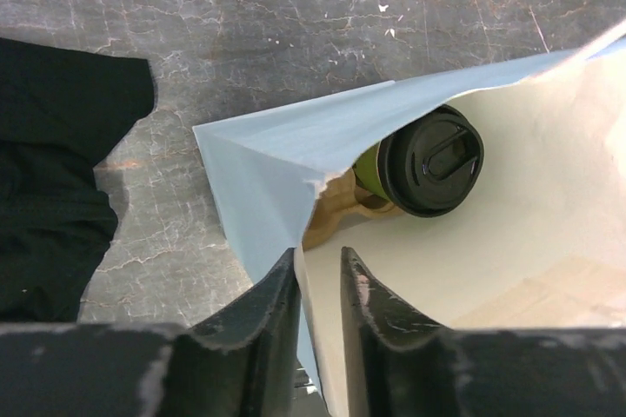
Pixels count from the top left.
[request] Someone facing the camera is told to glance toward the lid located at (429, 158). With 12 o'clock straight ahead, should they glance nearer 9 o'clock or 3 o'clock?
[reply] 9 o'clock
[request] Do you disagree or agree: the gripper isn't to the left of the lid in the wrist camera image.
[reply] disagree
